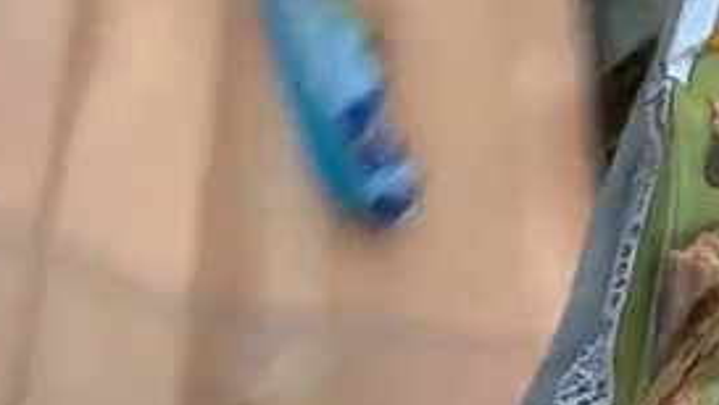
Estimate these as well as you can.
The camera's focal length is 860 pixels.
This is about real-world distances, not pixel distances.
Q1. Can you estimate how far pixel [562, 27] is from pixel [688, 77]? Roughly is fine. Say it as you would aloud.
A1. thirty-five centimetres

Q2. I'd like to know which is nearer the camera: pixel [688, 77] or pixel [133, 301].
A2. pixel [688, 77]

Q3. Between pixel [169, 61] and pixel [588, 17], how far is it? Roughly is fine. Say it as you would aloud.
A3. twenty-four centimetres

Q4. How far does the camera sit from pixel [169, 61]? Roughly is fine. Say it as you would aloud.
A4. thirty-three centimetres

Q5. Looking at this photo, what's the depth of pixel [696, 46]? Roughly is fine. Say it as you would aloud.
A5. eleven centimetres

Q6. How far would I have to move to get from pixel [686, 280] to pixel [696, 46] in a straight line? Roughly is fine. Say it as you would aloud.
A6. three centimetres

Q7. Would you say pixel [562, 27] is behind pixel [686, 280], depth-wise, from the camera's view?
A7. yes

Q8. Depth reading at pixel [588, 17]? Roughly is fine. Say it as you would aloud.
A8. forty-six centimetres

